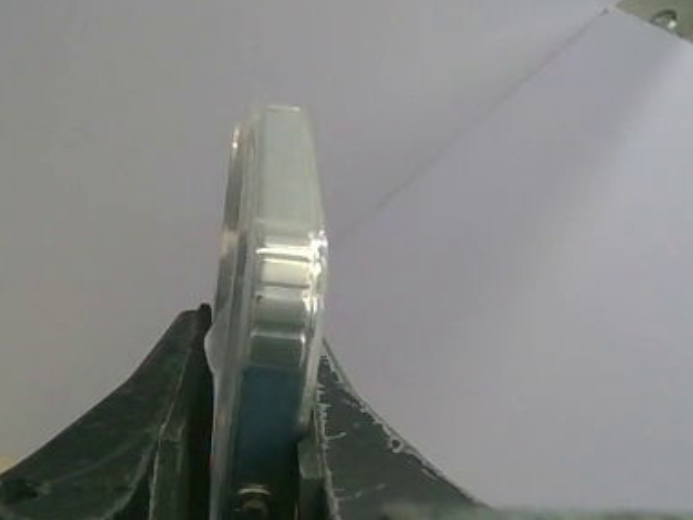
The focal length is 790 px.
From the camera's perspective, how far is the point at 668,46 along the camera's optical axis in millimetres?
940

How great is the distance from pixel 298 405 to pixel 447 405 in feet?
2.557

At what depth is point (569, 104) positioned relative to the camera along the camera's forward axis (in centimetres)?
95.6

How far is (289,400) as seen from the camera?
98 millimetres

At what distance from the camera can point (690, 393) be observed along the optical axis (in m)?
0.777

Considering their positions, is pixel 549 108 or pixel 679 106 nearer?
pixel 679 106

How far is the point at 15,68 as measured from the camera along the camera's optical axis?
58.9cm

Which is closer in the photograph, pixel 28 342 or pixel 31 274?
pixel 31 274

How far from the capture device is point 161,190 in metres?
0.762

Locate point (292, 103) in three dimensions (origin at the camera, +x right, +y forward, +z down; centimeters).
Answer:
(-5.6, 78.8, -16.0)

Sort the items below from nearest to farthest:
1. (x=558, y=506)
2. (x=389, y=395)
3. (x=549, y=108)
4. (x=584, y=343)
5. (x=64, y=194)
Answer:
(x=64, y=194) < (x=558, y=506) < (x=584, y=343) < (x=389, y=395) < (x=549, y=108)

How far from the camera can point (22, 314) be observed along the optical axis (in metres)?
0.761

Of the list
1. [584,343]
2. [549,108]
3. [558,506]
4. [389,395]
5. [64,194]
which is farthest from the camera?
[549,108]

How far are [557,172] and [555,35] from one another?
0.601 ft

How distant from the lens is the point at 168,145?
2.395 feet

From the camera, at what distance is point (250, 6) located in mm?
680

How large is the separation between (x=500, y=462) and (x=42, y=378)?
490mm

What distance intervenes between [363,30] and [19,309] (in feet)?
1.444

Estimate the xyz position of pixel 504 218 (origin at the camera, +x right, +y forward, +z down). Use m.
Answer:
(0.182, 0.926, -0.050)

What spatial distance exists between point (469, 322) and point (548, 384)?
4.30 inches

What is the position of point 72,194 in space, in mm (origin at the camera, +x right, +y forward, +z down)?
(-252, 701, -60)

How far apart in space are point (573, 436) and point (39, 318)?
547 mm

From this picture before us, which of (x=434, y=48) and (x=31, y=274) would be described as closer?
(x=31, y=274)
